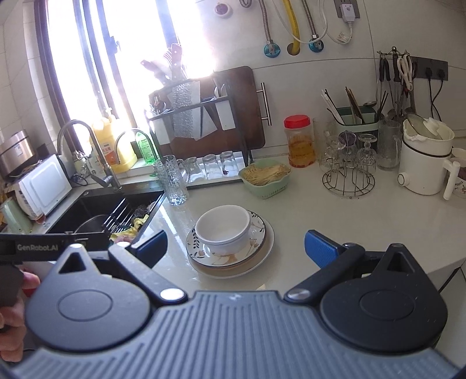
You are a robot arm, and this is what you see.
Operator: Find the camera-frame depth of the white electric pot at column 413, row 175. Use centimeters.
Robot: 44.9 cm or so.
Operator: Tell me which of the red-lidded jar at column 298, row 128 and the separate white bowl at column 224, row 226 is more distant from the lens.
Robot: The red-lidded jar is the more distant one.
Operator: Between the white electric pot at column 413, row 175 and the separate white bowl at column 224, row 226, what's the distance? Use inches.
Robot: About 21.2 in apart.
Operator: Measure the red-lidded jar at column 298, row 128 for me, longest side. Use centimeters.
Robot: Maybe 18.4 cm.
